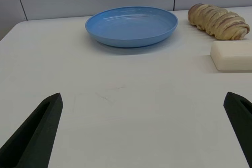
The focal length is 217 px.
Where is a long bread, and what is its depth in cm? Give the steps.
Location: (219, 21)
Opposite edges: (212, 36), (224, 8)
Size in pixels = sqrt((224 - 212)^2 + (36 - 8)^2) = 30 px
Actual size: about 6.1 cm
Distance = focal length * actual size / size in pixels = 217 * 6.1 / 30 = 44.1 cm
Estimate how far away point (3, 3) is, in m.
0.566
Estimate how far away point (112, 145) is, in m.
0.251
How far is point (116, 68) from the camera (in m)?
0.377
